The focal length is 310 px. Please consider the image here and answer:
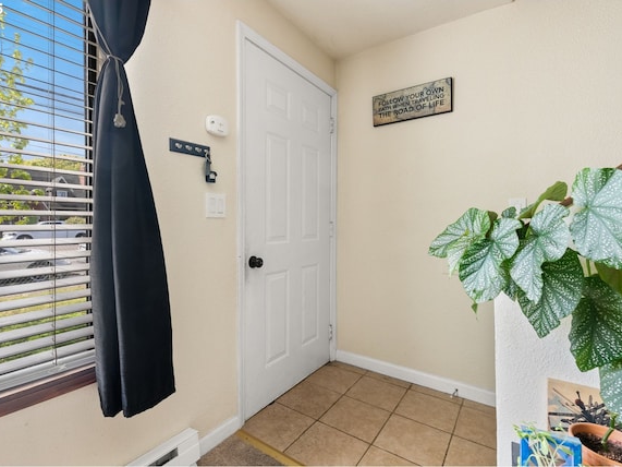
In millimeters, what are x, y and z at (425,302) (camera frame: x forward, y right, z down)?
(2129, 782, 475)

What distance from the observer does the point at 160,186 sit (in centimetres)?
129

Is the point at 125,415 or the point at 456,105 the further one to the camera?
the point at 456,105

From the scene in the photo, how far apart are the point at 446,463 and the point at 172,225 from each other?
1666 mm

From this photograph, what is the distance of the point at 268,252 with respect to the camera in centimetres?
187

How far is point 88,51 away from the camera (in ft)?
3.66

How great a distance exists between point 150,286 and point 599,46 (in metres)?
2.41

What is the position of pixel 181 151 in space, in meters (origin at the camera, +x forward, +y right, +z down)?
(1.36, -0.58, -0.37)

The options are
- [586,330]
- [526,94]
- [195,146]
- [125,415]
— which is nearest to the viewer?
[586,330]

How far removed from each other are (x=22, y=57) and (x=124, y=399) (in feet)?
3.76

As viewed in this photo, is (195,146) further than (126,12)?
Yes

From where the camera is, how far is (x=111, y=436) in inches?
45.0

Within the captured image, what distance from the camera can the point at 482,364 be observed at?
1.95 metres

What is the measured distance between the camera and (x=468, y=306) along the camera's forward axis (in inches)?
78.0

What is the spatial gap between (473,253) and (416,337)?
5.55 feet

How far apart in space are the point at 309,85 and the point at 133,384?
6.67 feet

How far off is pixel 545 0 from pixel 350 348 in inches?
99.2

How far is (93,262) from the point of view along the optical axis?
982 mm

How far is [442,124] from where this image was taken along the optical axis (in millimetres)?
2044

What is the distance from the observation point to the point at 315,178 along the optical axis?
2.27 metres

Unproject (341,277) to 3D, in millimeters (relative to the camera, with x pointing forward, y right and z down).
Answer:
(2499, 245, 358)

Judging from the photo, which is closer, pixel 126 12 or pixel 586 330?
pixel 586 330

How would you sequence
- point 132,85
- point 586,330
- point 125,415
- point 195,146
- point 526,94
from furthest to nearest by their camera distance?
point 526,94 → point 195,146 → point 132,85 → point 125,415 → point 586,330
